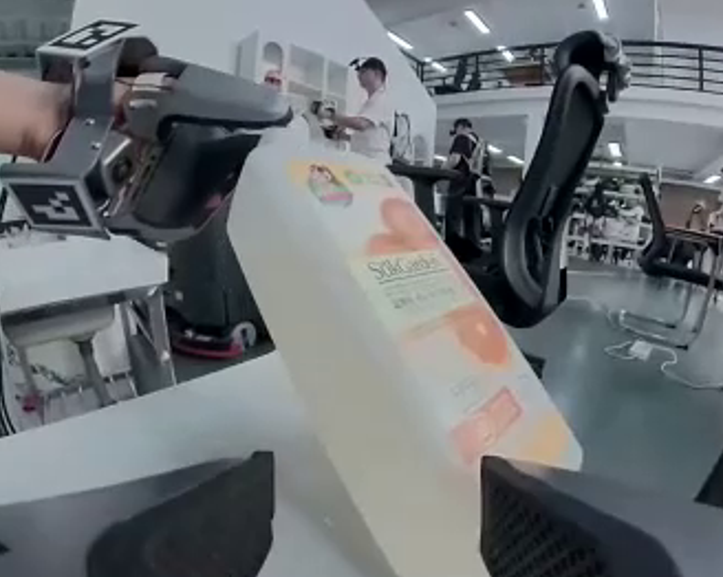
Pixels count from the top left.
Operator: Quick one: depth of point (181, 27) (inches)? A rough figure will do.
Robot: 71
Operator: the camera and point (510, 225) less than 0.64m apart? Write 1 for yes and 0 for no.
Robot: 0
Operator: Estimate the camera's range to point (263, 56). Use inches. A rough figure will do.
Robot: 85
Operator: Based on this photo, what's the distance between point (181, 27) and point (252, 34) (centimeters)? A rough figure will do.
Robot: 52
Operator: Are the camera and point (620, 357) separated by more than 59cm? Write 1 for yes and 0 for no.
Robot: 1
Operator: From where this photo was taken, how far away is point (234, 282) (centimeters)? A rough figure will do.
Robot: 127
